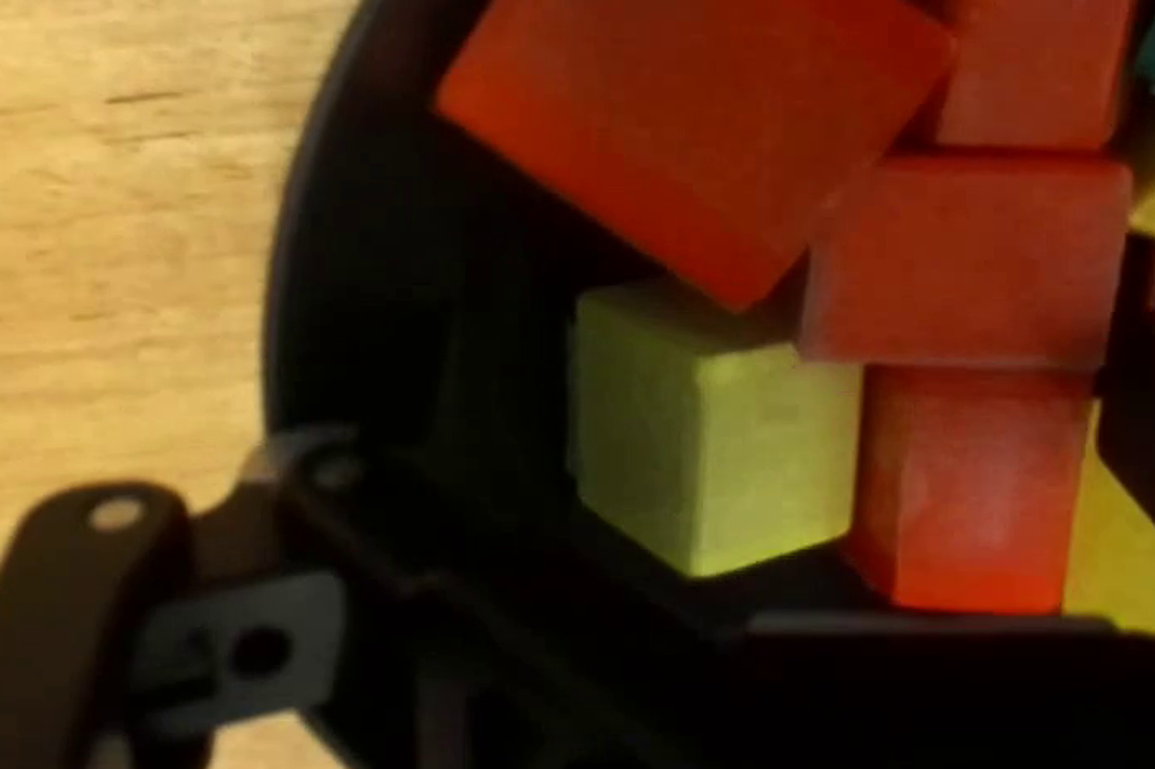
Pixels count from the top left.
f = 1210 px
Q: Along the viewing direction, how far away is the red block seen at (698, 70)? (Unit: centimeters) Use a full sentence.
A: The distance from the camera to the red block seen at (698, 70) is 13.4 centimeters.
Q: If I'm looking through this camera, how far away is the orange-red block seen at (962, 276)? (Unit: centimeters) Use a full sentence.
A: The distance from the camera to the orange-red block seen at (962, 276) is 14.7 centimeters.
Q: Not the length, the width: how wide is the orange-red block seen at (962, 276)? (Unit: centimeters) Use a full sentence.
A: The breadth of the orange-red block seen at (962, 276) is about 2.7 centimeters.
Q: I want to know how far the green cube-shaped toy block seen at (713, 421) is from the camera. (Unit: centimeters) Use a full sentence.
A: In this image, the depth of the green cube-shaped toy block seen at (713, 421) is roughly 15.4 centimeters.
